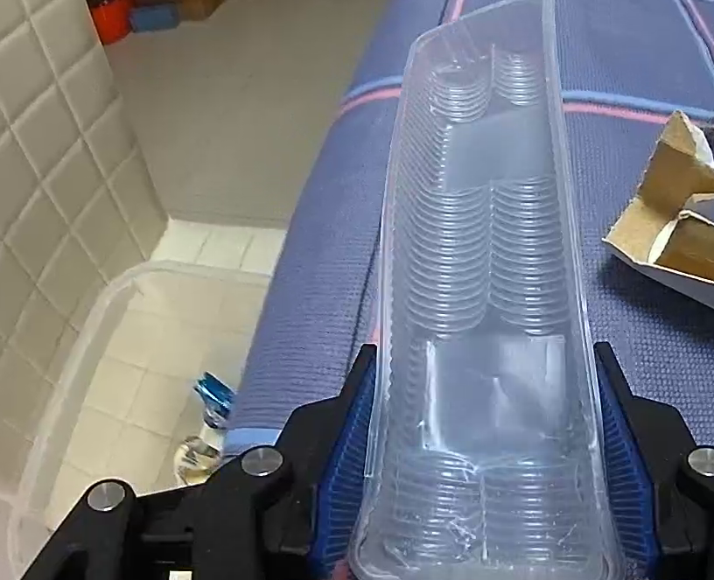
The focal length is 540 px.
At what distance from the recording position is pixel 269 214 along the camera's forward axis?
50.06 inches

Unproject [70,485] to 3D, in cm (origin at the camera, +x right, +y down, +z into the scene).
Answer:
(-29.3, 19.5, 45.8)

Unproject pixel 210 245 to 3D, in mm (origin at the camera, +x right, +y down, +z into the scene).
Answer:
(-171, -48, 609)

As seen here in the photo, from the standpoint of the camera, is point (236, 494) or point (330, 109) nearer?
point (236, 494)

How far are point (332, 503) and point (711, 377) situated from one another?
12.5 centimetres

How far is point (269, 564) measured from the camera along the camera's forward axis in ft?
0.23

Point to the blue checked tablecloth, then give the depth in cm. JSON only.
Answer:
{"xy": [661, 39], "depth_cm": 25.0}

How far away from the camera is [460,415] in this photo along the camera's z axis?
0.433ft

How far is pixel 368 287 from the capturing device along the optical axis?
174 millimetres

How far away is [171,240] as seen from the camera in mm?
619

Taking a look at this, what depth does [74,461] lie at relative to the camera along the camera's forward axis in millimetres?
473

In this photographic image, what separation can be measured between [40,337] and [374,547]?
44.8 centimetres

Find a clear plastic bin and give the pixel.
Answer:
[136, 371]

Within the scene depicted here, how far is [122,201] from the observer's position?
1.756 ft

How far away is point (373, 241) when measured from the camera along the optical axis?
7.26 inches

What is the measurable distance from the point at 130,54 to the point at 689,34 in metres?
2.06

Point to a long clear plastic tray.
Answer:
(481, 267)

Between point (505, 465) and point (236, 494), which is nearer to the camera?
point (236, 494)

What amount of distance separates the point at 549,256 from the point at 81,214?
0.47 m

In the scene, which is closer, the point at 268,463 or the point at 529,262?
the point at 268,463
